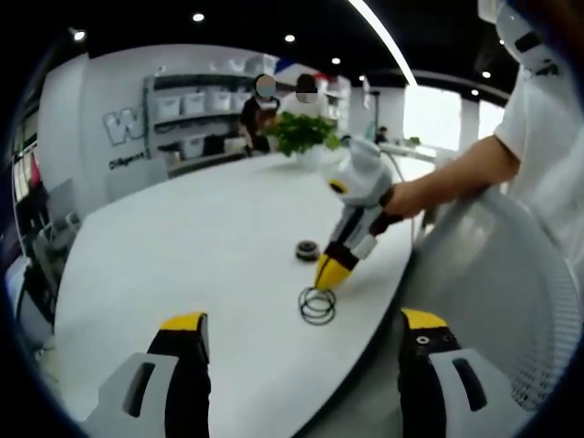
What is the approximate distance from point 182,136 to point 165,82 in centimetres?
84.7

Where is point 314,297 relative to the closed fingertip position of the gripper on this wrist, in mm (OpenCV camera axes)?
(19, 43, 140)

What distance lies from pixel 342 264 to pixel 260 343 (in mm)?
139

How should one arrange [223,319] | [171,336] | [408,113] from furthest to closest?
[408,113] > [223,319] > [171,336]

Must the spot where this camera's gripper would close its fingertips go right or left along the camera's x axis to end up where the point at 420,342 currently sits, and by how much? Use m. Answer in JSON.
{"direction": "right", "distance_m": 0.052}

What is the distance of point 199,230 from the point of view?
42.0cm

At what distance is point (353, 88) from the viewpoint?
14.195 feet

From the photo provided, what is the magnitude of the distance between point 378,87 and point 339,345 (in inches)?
235.69

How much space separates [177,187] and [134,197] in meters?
0.26

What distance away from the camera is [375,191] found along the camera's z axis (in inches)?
8.50

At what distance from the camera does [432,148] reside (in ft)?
12.51

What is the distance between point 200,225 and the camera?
1.442 ft

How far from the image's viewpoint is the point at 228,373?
15.1cm

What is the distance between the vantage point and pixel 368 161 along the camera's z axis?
0.21 metres

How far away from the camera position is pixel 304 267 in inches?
12.28

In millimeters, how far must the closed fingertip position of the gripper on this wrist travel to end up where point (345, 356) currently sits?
116

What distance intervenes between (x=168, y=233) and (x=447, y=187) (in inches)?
23.10

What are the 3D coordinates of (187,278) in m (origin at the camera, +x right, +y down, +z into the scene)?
(-0.185, 0.092, 0.278)

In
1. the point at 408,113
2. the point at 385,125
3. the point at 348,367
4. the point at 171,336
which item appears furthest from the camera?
the point at 385,125

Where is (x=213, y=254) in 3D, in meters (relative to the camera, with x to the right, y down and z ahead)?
(-0.160, 0.057, 0.341)

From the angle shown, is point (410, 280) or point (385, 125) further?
point (385, 125)

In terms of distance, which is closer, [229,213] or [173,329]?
[173,329]

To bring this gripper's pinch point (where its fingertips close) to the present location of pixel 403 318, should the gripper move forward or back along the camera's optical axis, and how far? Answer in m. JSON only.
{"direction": "back", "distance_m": 0.027}

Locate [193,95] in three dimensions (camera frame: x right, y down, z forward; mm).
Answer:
(-1143, -1408, 1551)

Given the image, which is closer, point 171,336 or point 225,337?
point 171,336

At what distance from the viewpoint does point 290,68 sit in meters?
2.93

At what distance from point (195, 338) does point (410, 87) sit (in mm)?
5855
